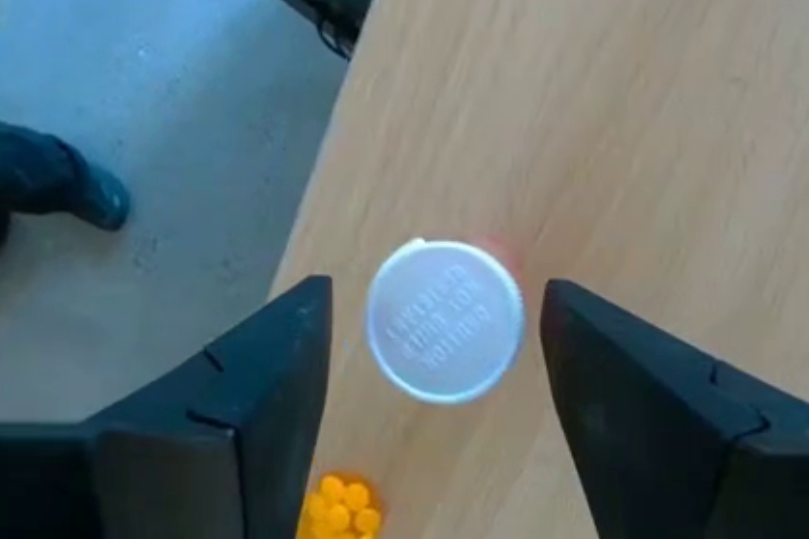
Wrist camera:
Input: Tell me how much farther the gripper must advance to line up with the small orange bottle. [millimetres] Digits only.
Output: 32
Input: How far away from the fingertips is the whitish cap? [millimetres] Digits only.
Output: 10
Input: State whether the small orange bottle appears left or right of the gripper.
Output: left
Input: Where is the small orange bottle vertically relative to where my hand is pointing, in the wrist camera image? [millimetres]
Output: down by 80
